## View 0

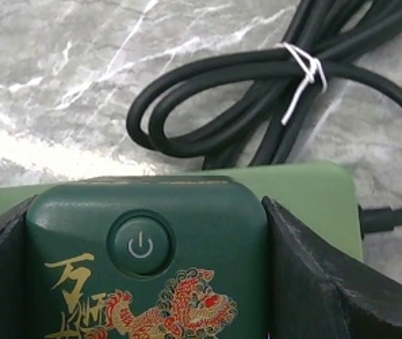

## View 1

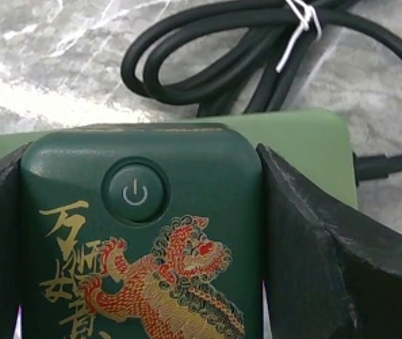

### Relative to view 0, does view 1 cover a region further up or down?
down

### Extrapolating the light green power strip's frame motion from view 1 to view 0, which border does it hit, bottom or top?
bottom

